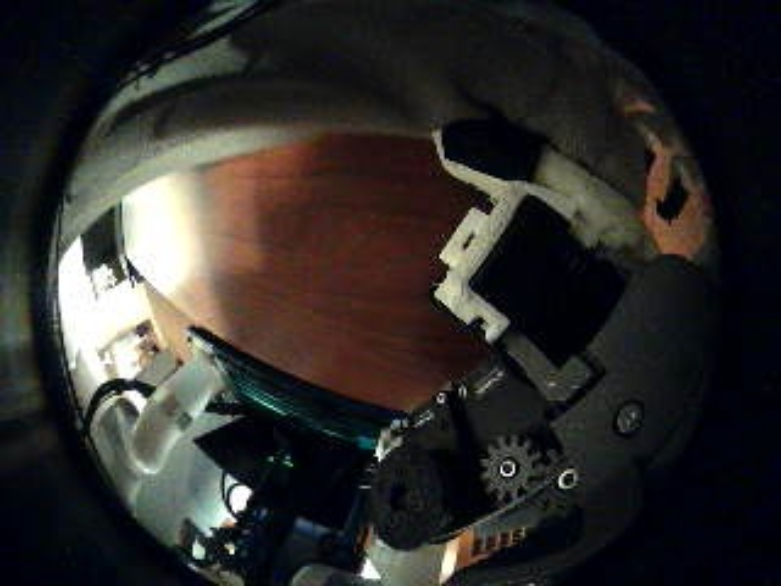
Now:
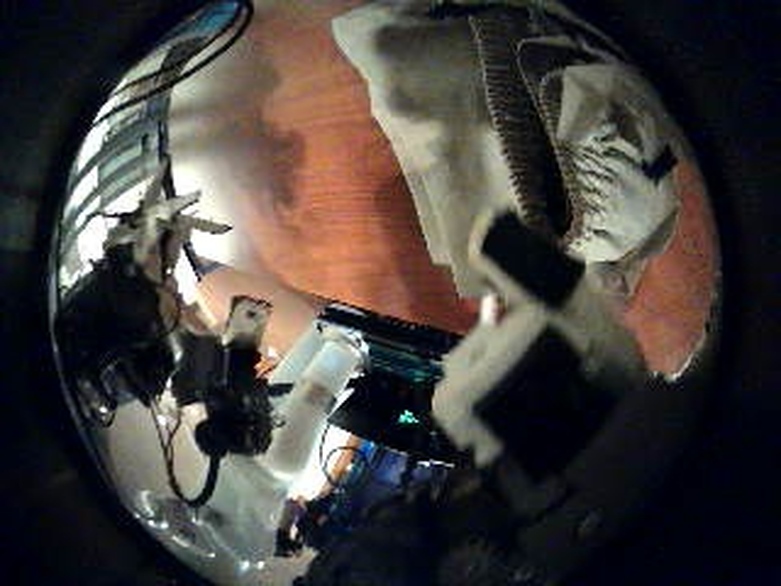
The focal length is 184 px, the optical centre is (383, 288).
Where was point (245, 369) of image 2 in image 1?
on the gripper
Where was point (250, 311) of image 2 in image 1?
moved
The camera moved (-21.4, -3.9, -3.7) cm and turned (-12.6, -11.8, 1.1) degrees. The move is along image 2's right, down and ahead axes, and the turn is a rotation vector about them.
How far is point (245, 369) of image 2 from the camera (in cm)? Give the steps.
Same point in image 1: it moves with the camera, so can't triangulate
Estimated depth ~ 10.2 cm
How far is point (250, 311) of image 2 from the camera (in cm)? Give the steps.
Same point in image 1: it moved, so can't triangulate
Estimated depth ~ 10.8 cm
